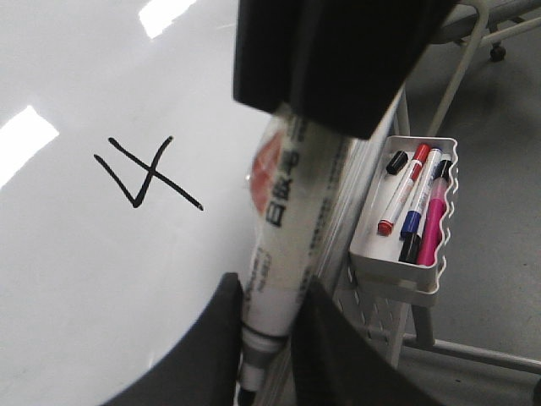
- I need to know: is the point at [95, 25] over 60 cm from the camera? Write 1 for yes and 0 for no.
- 0
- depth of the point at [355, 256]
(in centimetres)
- 42.9 cm
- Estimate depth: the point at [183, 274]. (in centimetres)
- 20.6 cm
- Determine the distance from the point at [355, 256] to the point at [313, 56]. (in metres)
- 0.374 m
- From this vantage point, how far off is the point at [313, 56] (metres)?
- 0.077 m
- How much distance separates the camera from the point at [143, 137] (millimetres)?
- 234 mm
